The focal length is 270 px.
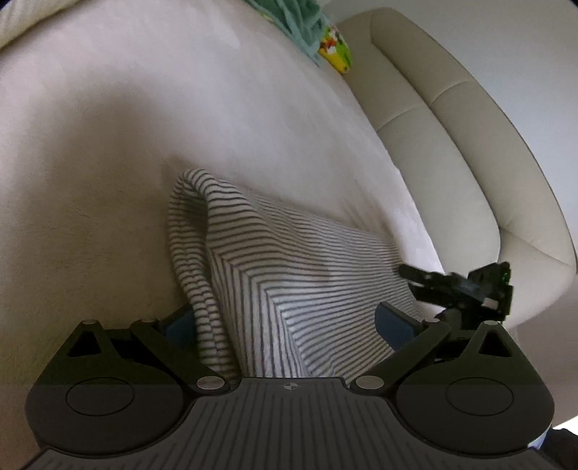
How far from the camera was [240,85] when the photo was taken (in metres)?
0.31

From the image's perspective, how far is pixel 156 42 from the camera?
21.6 centimetres

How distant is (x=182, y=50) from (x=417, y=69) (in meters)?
1.16

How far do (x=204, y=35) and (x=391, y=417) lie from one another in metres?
0.46

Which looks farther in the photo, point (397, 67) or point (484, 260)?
point (397, 67)

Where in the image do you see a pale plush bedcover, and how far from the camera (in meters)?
(162, 126), 0.182 meters

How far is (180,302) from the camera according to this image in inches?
5.22

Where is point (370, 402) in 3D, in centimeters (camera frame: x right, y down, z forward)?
(1.9, 3.9, 5.4)

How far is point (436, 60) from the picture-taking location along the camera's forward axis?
91.2 cm

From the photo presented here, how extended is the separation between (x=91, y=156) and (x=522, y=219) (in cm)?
108.5

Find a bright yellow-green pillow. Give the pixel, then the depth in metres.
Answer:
[333,50], 1.039 metres

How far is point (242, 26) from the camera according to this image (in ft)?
1.51

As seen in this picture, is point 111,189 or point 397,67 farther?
point 397,67

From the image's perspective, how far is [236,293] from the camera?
12.5 centimetres

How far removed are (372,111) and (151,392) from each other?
1.26 m

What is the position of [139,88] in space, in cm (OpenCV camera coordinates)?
(-12.8, -12.7, 17.6)

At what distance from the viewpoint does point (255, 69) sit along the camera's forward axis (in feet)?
1.24

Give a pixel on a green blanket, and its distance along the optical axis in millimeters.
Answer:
(292, 14), 723 millimeters

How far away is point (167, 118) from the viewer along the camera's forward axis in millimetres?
190

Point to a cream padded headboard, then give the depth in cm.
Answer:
[451, 137], 89.0 cm

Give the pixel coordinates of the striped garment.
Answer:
(289, 285)

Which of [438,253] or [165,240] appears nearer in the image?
[165,240]
